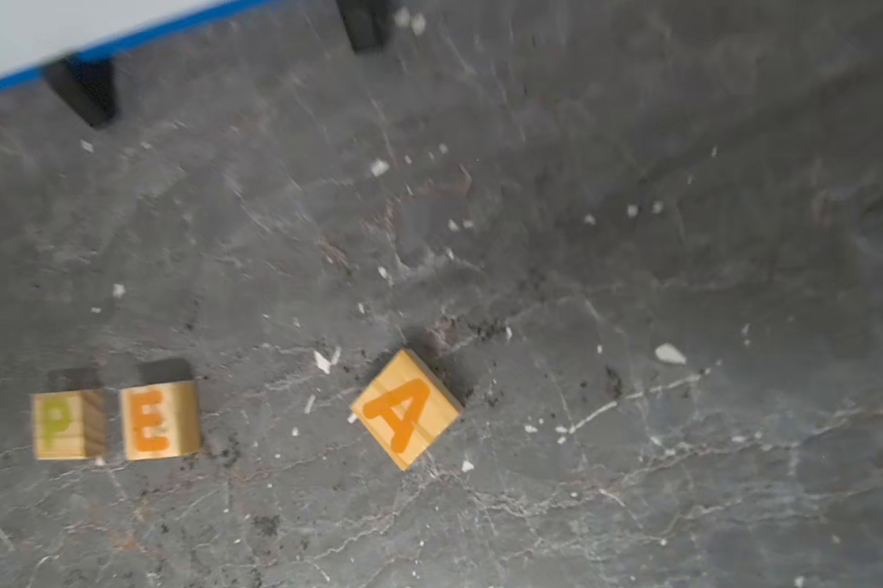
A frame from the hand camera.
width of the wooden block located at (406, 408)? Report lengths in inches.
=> 1.2
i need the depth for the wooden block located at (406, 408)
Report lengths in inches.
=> 7.5
